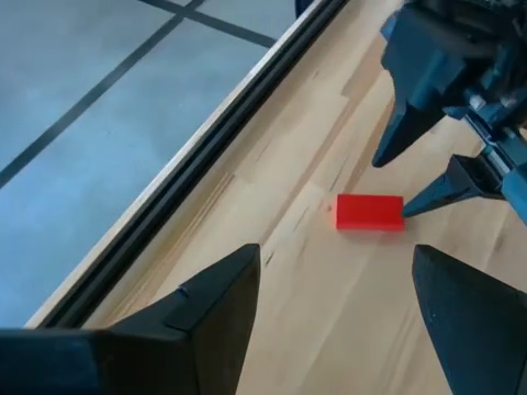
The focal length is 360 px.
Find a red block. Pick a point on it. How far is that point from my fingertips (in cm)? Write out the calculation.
Where the fingertips would meet: at (343, 262), depth ≈ 11.0 cm
Red block: at (367, 212), depth ≈ 31.9 cm
Ahead = object depth - fingertip depth = 31.9 - 11.0 = 20.9 cm
Right of the fingertips ≈ 4.1 cm
Down from the fingertips ≈ -0.9 cm
Distance = √(ahead² + right² + down²) = √(20.9² + 4.1² + (-0.9)²) = 21.3 cm
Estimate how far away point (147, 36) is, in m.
1.89
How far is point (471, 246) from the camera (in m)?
0.31
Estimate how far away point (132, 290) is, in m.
0.31
